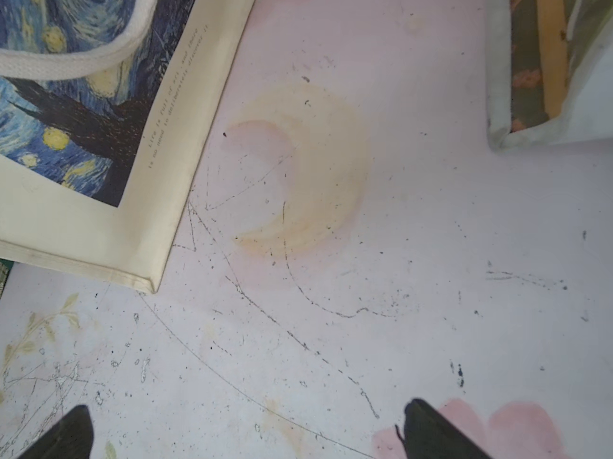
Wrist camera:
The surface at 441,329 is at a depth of 22.9 cm.
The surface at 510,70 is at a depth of 25.0 cm.
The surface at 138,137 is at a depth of 24.7 cm.
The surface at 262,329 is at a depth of 25.8 cm.
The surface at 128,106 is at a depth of 22.6 cm.
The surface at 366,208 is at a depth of 25.8 cm.
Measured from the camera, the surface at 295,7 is 31.9 cm away.
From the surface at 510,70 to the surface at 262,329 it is 24.6 cm.
